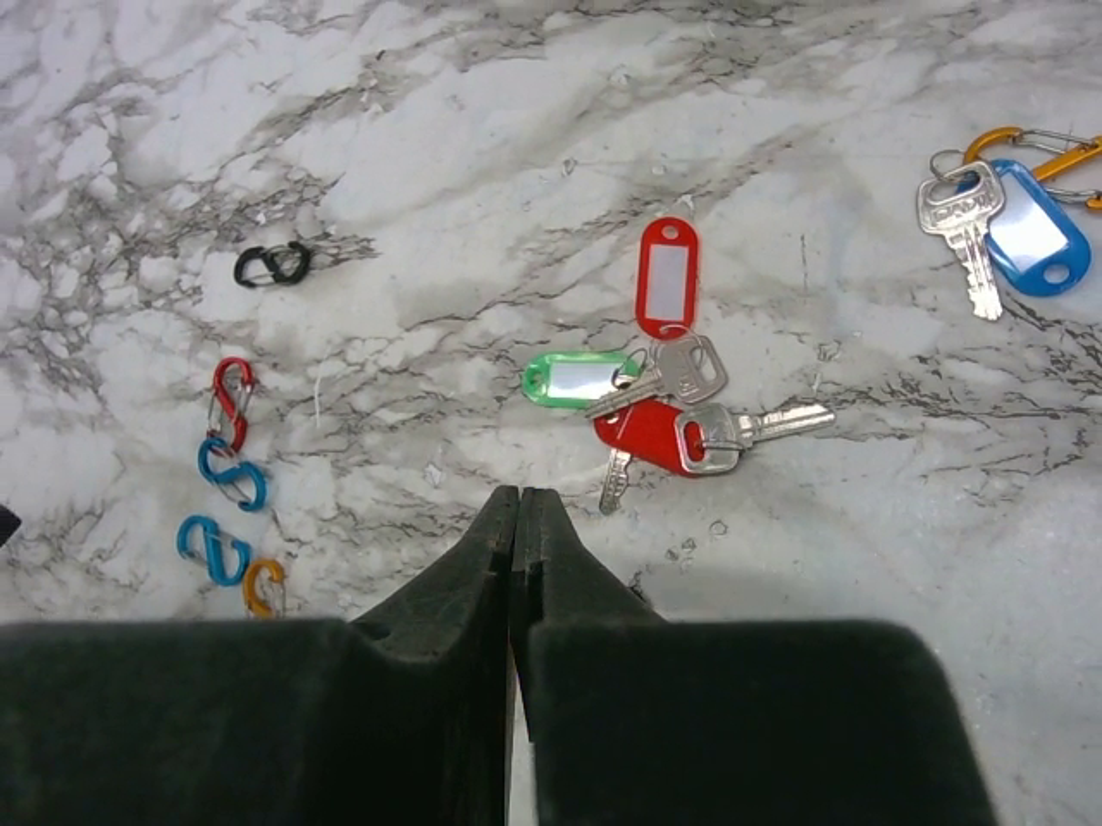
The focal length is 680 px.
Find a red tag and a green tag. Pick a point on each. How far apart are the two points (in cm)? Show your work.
Red tag: pixel (663, 293), depth: about 25.5 cm
Green tag: pixel (560, 379), depth: about 26.9 cm
Difference in the image plane: about 5.0 cm
Depth difference = 26.9 - 25.5 = 1.4 cm
Total distance = sqrt(difference in the image plane^2 + depth difference^2) = sqrt(5.0^2 + 1.4^2) = 5.2 cm
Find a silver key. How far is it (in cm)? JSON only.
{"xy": [958, 215], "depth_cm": 22.2}
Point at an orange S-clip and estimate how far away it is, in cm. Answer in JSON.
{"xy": [1011, 138], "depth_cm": 22.0}
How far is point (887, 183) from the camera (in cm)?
23.5
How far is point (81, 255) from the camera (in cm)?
43.7
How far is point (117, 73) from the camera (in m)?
0.468
